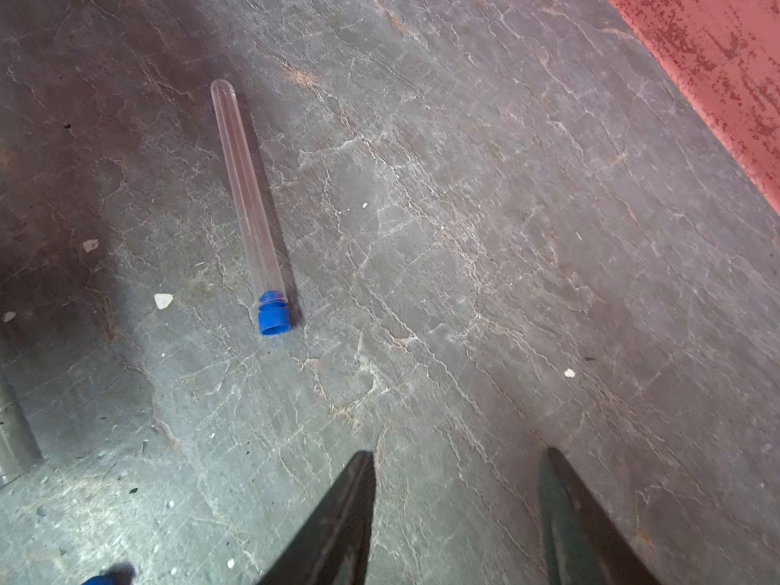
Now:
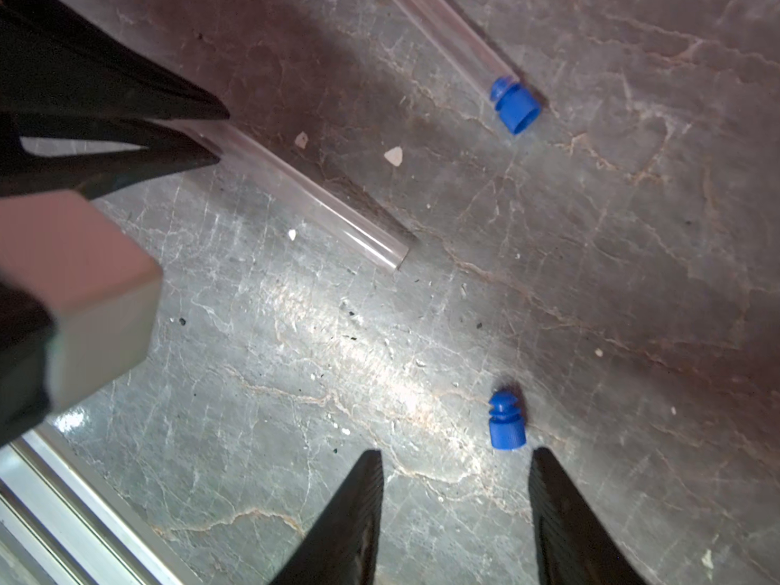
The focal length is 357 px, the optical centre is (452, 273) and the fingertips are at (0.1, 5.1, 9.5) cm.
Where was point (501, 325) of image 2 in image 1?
[156, 498]
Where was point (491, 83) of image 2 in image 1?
[266, 290]
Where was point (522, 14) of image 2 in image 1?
[318, 259]
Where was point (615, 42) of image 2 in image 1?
[367, 310]
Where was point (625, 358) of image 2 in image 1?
[250, 578]
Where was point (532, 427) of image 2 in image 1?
out of view
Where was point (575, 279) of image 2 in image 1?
[248, 478]
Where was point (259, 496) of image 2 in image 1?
out of view
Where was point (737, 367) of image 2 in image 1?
out of view
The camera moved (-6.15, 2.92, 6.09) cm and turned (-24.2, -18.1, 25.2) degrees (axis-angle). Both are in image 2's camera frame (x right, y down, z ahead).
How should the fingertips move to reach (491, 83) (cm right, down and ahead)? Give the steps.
Same point in image 1: (266, 290)
Lens distortion: small
Corrected for the turn = (266, 290) rotated by (24.2, 18.1, -25.2) degrees = (378, 194)
Shift in x = 378 − 491 = -113 px
Pixels from centre = 378 − 452 = -74 px
Depth = (focal length × move right − pixels from centre × move ahead) / shift = (357 × (-6.15) − (-74) × 6.09) / (-113) = (-2195.55 − (-450.66)) / (-113) = -1744.89 / (-113) = 15.4 cm
Right of the camera ≈ 1.7 cm
Down from the camera ≈ -7.7 cm
From the fingertips = (right, down, depth) − fingertips = (1.7, -7.7, 15.4) − (0.1, 5.1, 9.5) = (1.6, -12.8, 5.9) cm
Between the fingers? no
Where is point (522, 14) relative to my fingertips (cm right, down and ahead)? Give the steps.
Same point in image 1: (318, 259)
Lens distortion: small, but non-square pixels can throw off triangulation
Depth ≈ 16.0 cm
Right of the camera ≈ 3.1 cm
Down from the camera ≈ -10.8 cm
From the fingertips = (right, down, depth) − fingertips = (3.1, -10.8, 16.0) − (0.1, 5.1, 9.5) = (3.0, -15.9, 6.5) cm
Between the fingers? no
